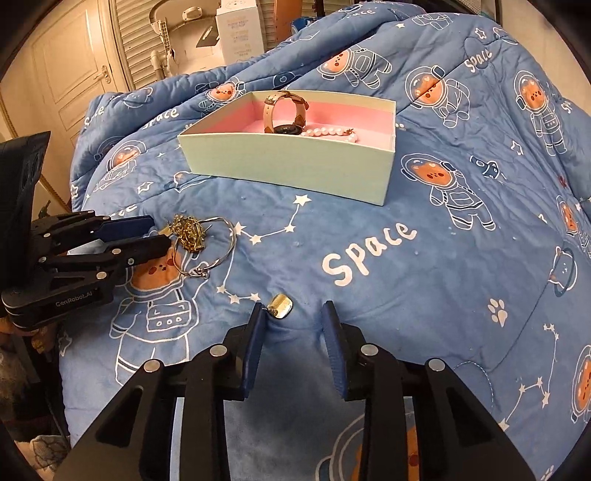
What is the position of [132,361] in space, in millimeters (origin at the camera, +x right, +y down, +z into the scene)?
(-96, 66, 96)

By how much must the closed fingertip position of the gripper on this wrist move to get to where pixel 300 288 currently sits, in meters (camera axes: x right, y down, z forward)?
(0.002, -0.014, 0.000)

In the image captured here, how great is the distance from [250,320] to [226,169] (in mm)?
151

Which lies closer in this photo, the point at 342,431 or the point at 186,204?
the point at 342,431

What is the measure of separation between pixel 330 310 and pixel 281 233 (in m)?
0.07

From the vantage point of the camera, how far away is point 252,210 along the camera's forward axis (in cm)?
17.1

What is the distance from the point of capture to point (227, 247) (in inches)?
5.94

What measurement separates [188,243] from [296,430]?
5.43 inches

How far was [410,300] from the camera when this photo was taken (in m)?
0.12

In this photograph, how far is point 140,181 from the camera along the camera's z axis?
0.21 m

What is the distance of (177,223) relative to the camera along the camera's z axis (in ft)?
0.53

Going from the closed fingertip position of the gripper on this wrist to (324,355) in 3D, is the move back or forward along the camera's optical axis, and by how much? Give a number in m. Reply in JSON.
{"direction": "back", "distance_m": 0.025}

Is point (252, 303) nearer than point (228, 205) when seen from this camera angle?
Yes

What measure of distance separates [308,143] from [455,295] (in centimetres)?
14.1

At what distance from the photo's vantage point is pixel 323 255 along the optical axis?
14.1cm

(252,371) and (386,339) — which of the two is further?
(386,339)

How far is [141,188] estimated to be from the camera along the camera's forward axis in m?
0.21

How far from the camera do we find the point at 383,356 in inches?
2.77

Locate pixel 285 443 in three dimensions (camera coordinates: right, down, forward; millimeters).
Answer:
(-5, 90, 77)

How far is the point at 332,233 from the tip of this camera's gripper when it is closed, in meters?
0.06

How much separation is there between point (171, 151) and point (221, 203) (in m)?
0.16

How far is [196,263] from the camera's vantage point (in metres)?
0.14

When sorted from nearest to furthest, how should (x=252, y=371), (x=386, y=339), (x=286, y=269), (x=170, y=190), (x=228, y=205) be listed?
1. (x=252, y=371)
2. (x=386, y=339)
3. (x=286, y=269)
4. (x=228, y=205)
5. (x=170, y=190)

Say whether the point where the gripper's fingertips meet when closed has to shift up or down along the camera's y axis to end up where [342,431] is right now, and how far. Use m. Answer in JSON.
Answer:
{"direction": "down", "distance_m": 0.049}

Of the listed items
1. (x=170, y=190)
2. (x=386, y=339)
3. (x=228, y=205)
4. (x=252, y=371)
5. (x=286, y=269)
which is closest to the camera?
(x=252, y=371)

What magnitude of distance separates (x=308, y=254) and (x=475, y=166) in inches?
9.68

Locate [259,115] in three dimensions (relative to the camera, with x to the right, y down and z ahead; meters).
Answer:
(-0.052, -0.195, 0.286)
